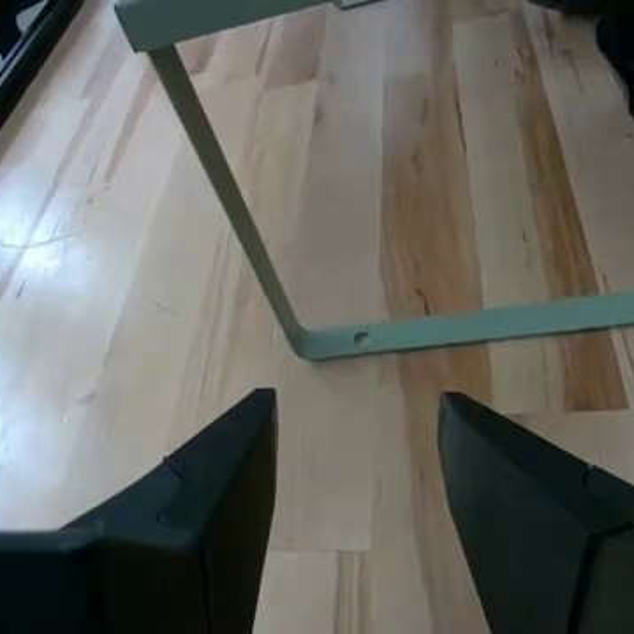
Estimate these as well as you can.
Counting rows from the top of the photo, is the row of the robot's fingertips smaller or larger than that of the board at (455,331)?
The row number is larger for the robot's fingertips.

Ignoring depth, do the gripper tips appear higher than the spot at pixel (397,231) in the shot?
No.

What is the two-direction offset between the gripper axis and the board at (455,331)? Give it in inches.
Shift 1.8 inches right and 1.1 inches down.

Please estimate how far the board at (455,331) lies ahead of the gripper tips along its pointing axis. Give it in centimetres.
Around 12.4 centimetres forward.

